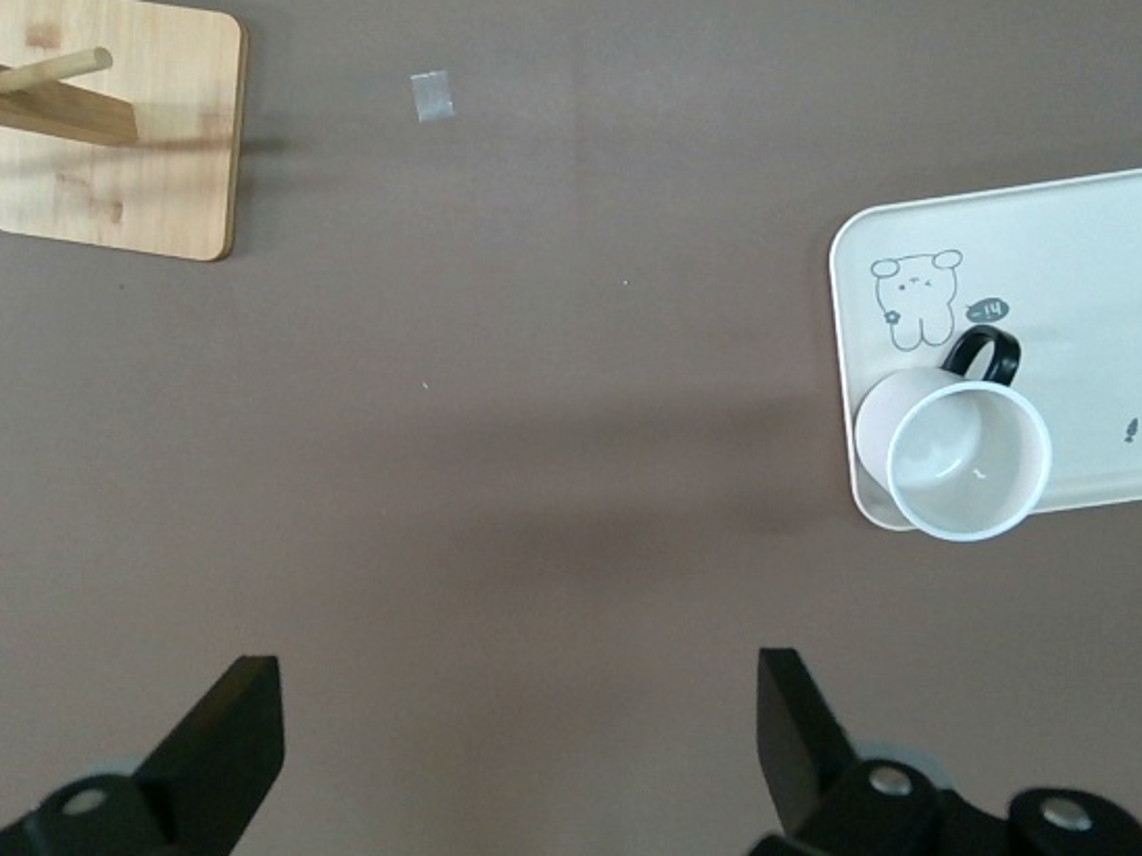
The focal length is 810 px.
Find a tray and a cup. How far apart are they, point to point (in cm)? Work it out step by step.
Tray: pixel (1107, 271), depth ~ 52.6 cm
Cup: pixel (955, 444), depth ~ 54.6 cm
Difference across the image ~ 14.7 cm
Depth difference = 54.6 - 52.6 = 2.0 cm
Straight-line distance = sqrt(difference across the image**2 + depth difference**2) = sqrt(14.7**2 + 2.0**2) = 14.8 cm
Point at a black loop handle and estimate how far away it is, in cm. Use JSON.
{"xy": [978, 336], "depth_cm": 50.8}
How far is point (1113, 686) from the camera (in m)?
0.57
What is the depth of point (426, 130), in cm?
52.8
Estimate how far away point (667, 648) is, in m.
0.57
